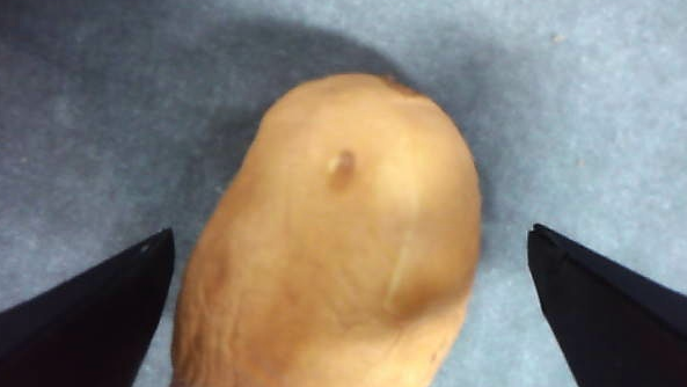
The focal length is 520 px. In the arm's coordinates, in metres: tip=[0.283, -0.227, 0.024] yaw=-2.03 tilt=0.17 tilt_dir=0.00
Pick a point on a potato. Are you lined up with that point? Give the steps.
Potato: at (337, 243)
Spot straight below the gripper: (352, 244)
Error right in the picture ≈ 0.001 m
Error up in the picture ≈ 0.015 m
Picture right, in the arm's axes = (cos(yaw), sin(yaw)) = (cos(-2.03), sin(-2.03)) = (-0.443, -0.896)
Picture up, in the arm's axes = (-sin(yaw), cos(yaw)) = (0.896, -0.443)
Move = error right · picture right + error up · picture up = 0.001 · (-0.443, -0.896) + 0.015 · (0.896, -0.443) = (0.013, -0.008) m
Target = tip + move = (0.283, -0.227) + (0.013, -0.008) = (0.296, -0.235) m
Distance to move = √(0.013² + (-0.008)²) = 0.015 m
Lined up (within 0.02 m)? 0.015 < 0.02, so yes
